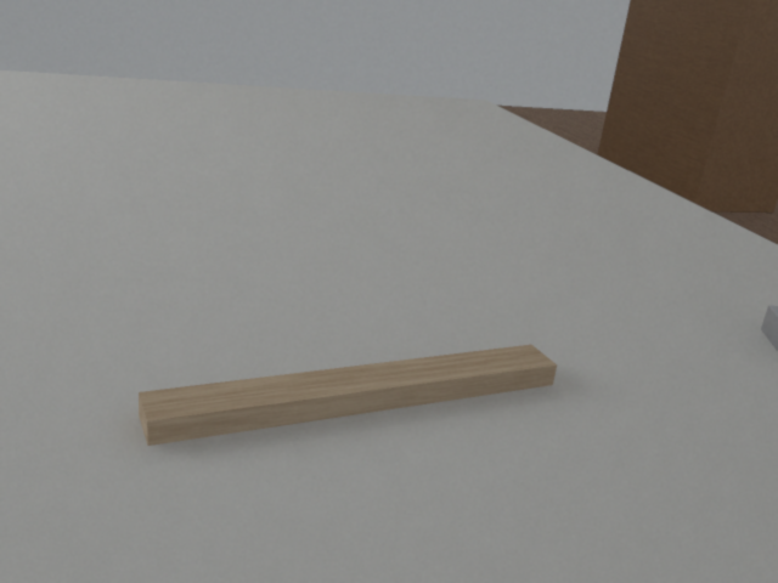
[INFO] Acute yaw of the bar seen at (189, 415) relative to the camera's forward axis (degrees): 63
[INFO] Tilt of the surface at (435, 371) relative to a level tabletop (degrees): 0
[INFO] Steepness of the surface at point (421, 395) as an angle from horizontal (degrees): 90
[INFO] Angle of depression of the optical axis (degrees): 23
